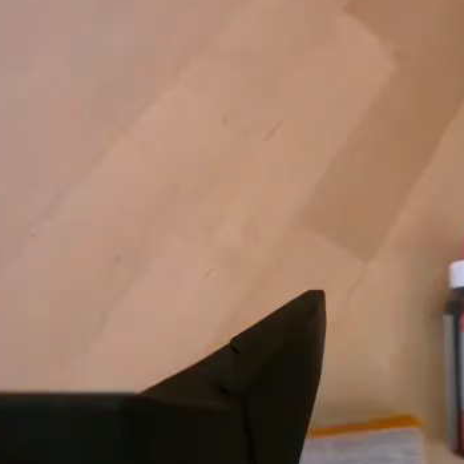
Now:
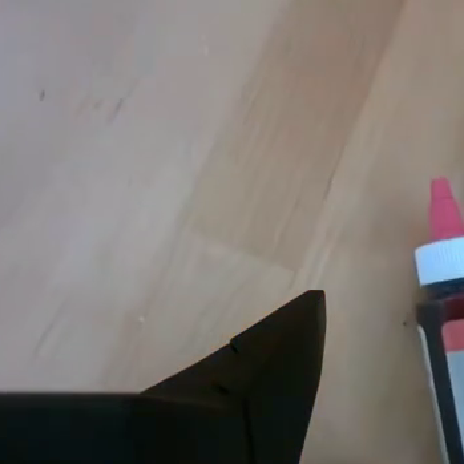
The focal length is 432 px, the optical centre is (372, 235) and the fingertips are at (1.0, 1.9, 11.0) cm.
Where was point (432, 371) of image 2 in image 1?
[453, 342]
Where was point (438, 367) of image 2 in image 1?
[456, 340]
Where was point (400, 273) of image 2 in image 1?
[436, 278]
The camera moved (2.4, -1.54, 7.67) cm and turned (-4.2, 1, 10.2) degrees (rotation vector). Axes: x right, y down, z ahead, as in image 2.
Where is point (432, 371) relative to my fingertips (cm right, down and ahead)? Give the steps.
Match in image 1: (453, 342)
Lens distortion: small
Corrected for the turn = (453, 342) rotated by (4.2, -1, -10.2) degrees = (459, 294)
Parallax in y = 294 − 371 = -77 px
Pixels from centre = 294 − 235 = 59 px
Depth = (focal length × move down − pixels from centre × move ahead) / parallax = (432 × (-1.54) − 59 × 7.67) / (-77) = (-665.28 − 452.53) / (-77) = -1117.81 / (-77) = 14.5 cm
Right of the camera = (x − centre x) × depth / focal length = (432 − 372) × 14.5 / 432 = 2.0 cm
Down from the camera = (y − centre y) × depth / focal length = (371 − 235) × 14.5 / 432 = 4.6 cm
From the fingertips = (right, down, depth) − fingertips = (2.0, 4.6, 14.5) − (1.0, 1.9, 11.0) = (1.0, 2.7, 3.5) cm
Would closing now pinch that exact spot? no
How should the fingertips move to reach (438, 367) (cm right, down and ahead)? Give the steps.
Match in image 1: (456, 340)
Lens distortion: small
Corrected for the turn = (456, 340) rotated by (4.2, -1, -10.2) degrees = (461, 291)
Parallax in y = 291 − 367 = -76 px
Pixels from centre = 291 − 235 = 56 px
Depth = (focal length × move down − pixels from centre × move ahead) / parallax = (432 × (-1.54) − 56 × 7.67) / (-76) = (-665.28 − 429.52) / (-76) = -1094.8 / (-76) = 14.4 cm
Right of the camera = (x − centre x) × depth / focal length = (438 − 372) × 14.4 / 432 = 2.2 cm
Down from the camera = (y − centre y) × depth / focal length = (367 − 235) × 14.4 / 432 = 4.4 cm
From the fingertips = (right, down, depth) − fingertips = (2.2, 4.4, 14.4) − (1.0, 1.9, 11.0) = (1.2, 2.5, 3.4) cm
Would closing now pinch that exact spot? no
